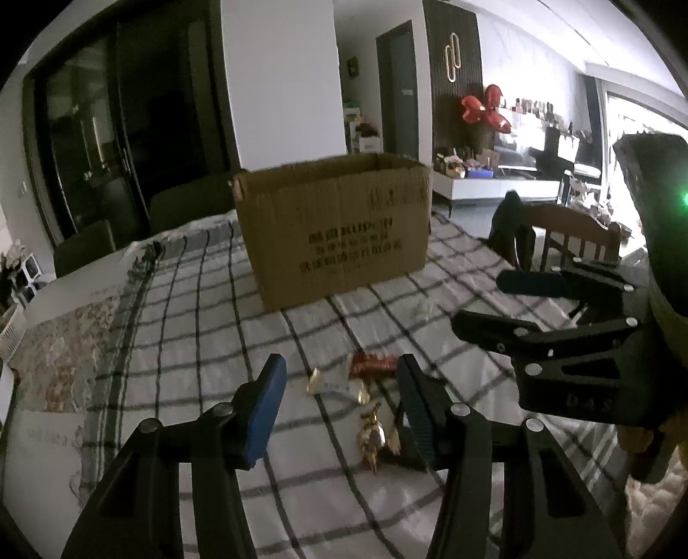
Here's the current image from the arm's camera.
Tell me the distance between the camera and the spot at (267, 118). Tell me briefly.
Estimated at 112.1 cm.

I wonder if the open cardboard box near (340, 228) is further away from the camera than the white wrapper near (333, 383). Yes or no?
yes

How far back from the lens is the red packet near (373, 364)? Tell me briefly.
About 23.0 cm.

